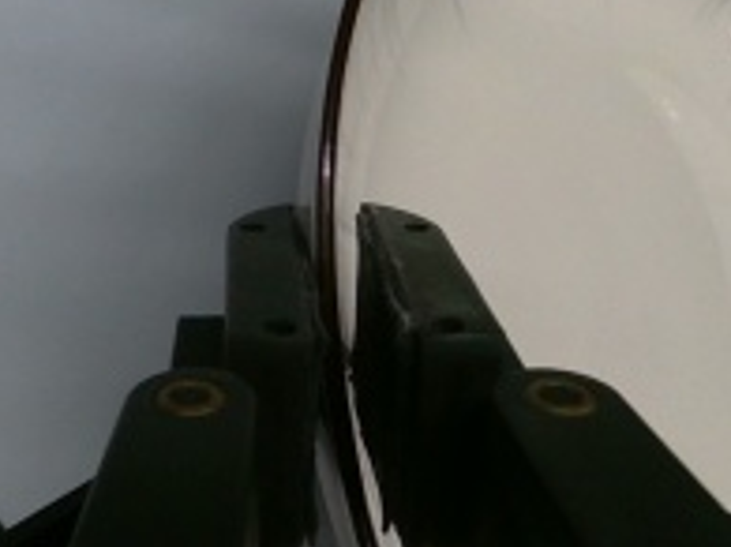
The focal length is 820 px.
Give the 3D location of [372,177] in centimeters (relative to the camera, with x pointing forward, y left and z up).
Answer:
(15.1, -0.1, 1.8)

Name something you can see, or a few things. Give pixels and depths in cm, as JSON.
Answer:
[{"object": "plate", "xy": [639, 204], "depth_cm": 19.1}]

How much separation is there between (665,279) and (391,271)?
0.116 m

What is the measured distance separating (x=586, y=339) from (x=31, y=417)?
0.372 feet

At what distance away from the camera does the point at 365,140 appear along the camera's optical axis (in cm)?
15.0

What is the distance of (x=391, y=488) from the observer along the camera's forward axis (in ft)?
0.279

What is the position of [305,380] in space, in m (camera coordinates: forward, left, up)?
(0.081, 0.006, -0.011)

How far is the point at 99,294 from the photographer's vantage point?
0.424 ft

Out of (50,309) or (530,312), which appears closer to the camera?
(50,309)

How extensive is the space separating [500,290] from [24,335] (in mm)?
92

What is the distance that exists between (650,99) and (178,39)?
0.361ft

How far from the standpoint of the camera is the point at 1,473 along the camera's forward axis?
11.6cm

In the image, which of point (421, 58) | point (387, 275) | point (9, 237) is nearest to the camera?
point (387, 275)

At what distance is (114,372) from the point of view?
5.03 inches

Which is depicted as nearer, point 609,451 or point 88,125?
point 609,451

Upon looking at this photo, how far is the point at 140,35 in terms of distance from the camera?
14.4 cm

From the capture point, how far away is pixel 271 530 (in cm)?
8.1

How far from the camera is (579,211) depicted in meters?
0.182
